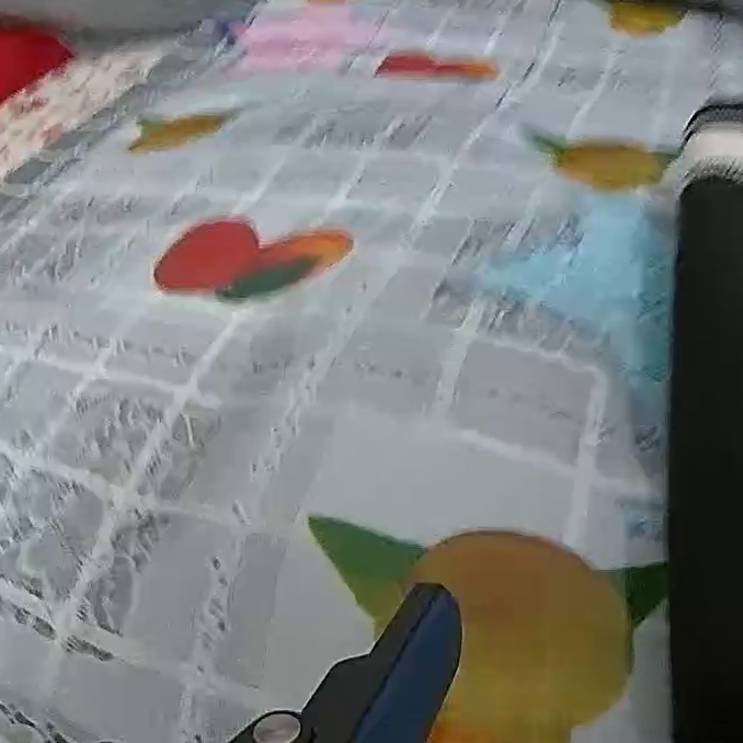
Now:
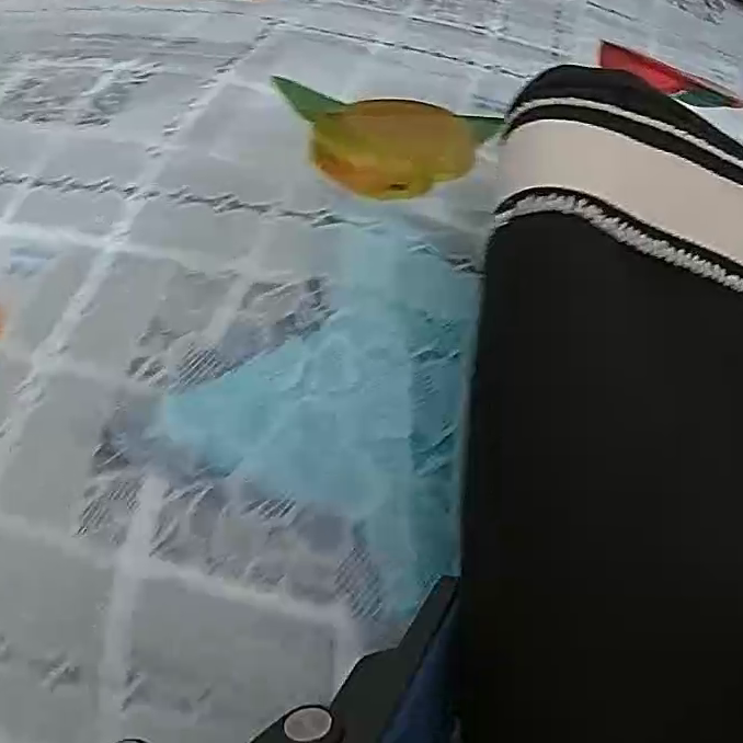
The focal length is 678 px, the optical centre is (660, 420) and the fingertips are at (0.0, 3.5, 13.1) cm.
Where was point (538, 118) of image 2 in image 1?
[701, 129]
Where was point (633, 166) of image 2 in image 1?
out of view
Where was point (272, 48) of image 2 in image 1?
[510, 109]
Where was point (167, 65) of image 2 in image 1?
[437, 117]
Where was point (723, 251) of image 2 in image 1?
out of view
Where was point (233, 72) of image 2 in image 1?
[486, 123]
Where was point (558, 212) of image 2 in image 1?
[716, 177]
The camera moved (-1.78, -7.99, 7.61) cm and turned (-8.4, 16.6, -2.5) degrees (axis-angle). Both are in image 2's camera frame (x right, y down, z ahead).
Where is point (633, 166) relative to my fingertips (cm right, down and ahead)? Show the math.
Same point in image 1: out of view, so can't triangulate
Depth ~ 16.0 cm
Right of the camera ~ -0.6 cm
Down from the camera ~ -6.3 cm
Offset = (right, down, depth) - fingertips = (-0.6, -6.3, 16.0) - (0.0, 3.5, 13.1) = (-0.6, -9.8, 2.9) cm
If I closed now, would that point be between the fingertips? no
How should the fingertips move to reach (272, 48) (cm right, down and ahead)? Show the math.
Same point in image 1: (510, 109)
Lens distortion: too large to triangulate
Depth ~ 19.3 cm
Right of the camera ~ -14.4 cm
Down from the camera ~ -13.8 cm
Offset = (right, down, depth) - fingertips = (-14.4, -13.8, 19.3) - (0.0, 3.5, 13.1) = (-14.4, -17.3, 6.2) cm
If I closed now, would that point be between the fingertips? no
